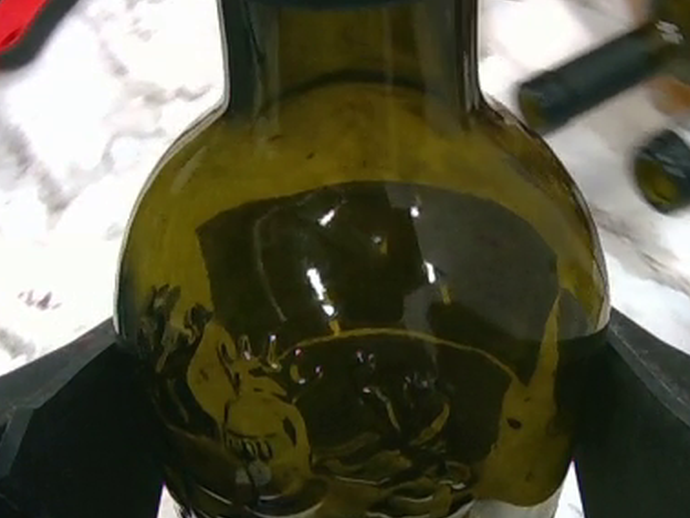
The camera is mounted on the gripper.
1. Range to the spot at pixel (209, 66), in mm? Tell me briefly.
The distance from the camera to the spot at pixel (209, 66) is 449mm.
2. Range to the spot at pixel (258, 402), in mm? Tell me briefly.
The spot at pixel (258, 402) sits 87mm from the camera.
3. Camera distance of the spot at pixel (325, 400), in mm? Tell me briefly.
The spot at pixel (325, 400) sits 84mm from the camera.
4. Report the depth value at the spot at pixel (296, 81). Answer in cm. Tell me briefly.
The spot at pixel (296, 81) appears at a camera distance of 7.7cm.
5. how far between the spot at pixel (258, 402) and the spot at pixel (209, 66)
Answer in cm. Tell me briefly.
From the spot at pixel (258, 402) to the spot at pixel (209, 66) it is 39.5cm.
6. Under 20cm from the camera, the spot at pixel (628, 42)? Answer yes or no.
no
